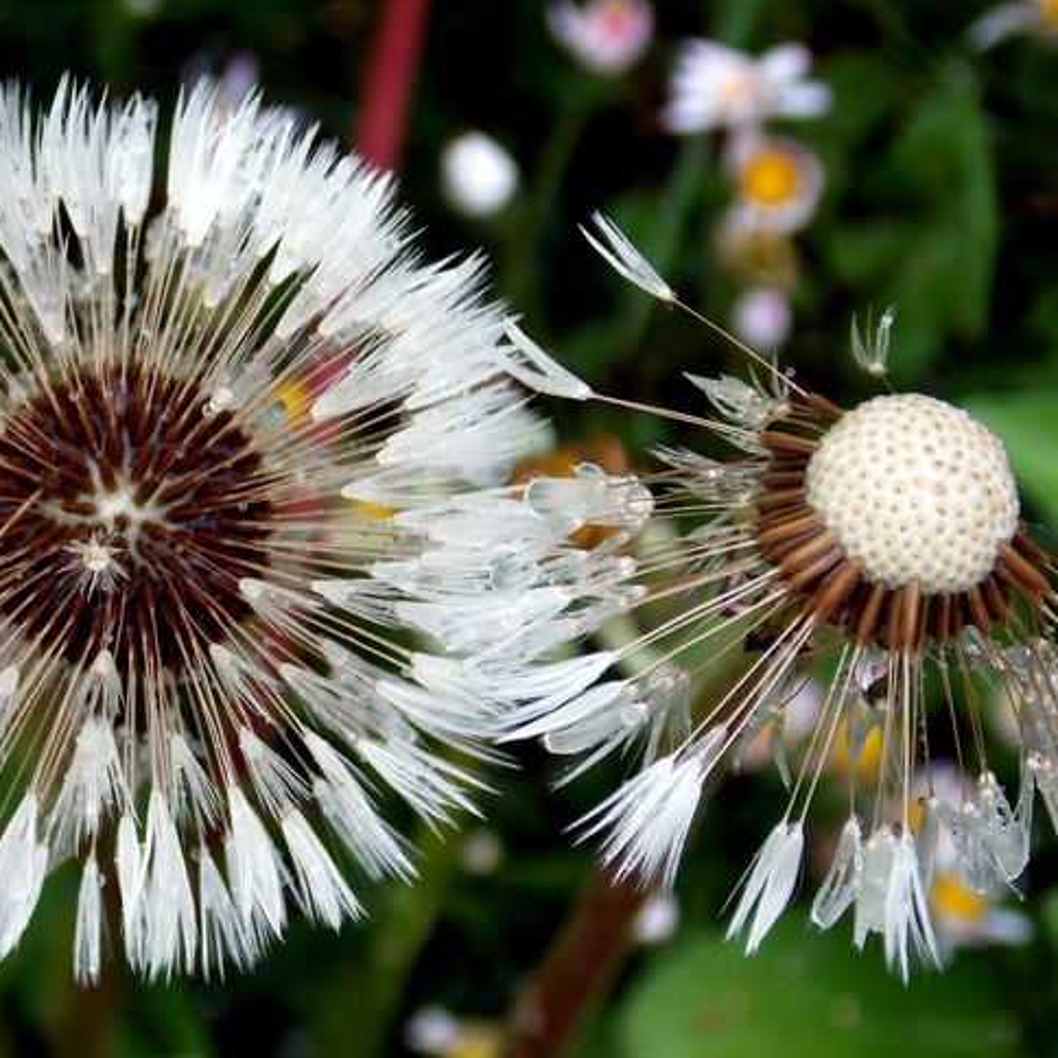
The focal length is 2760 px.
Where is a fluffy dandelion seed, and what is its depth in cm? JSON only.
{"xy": [103, 530], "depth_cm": 14.3}
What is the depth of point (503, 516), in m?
0.137
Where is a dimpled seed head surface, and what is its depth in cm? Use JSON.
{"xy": [914, 492], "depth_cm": 12.8}
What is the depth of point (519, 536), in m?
0.136
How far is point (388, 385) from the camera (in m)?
0.141
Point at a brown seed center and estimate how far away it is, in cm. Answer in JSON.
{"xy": [121, 519], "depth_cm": 14.3}
